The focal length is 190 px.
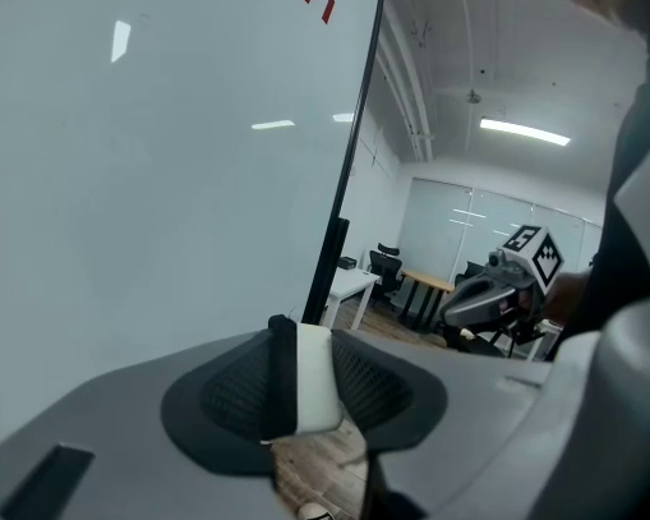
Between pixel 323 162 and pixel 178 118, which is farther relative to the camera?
pixel 323 162

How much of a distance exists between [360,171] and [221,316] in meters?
2.350

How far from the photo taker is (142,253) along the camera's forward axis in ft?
0.292

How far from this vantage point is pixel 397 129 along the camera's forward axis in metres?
2.749

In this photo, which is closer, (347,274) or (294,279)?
(294,279)

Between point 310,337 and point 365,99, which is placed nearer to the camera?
point 310,337

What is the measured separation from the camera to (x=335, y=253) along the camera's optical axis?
29.0 cm

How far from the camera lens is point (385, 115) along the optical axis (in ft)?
7.493

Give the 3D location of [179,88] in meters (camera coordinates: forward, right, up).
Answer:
(0.068, -0.085, 0.102)

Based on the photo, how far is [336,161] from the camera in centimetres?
23.4

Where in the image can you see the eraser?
[316, 378]

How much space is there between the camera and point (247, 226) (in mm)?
154

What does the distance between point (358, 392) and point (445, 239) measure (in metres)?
3.608

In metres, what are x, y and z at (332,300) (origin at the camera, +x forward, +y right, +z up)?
(1.215, 0.050, -0.257)

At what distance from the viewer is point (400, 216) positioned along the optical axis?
329.8 centimetres

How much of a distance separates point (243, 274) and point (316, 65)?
0.757 ft

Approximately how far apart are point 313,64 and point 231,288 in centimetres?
24.3

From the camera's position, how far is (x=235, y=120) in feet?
0.356
